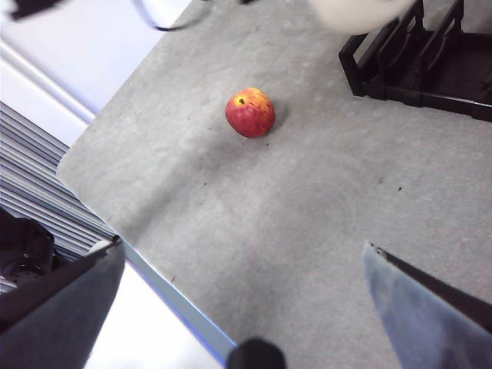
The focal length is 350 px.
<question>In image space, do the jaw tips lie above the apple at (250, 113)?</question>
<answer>No.</answer>
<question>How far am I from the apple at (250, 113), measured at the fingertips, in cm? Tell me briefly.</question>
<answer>40.4 cm away.</answer>
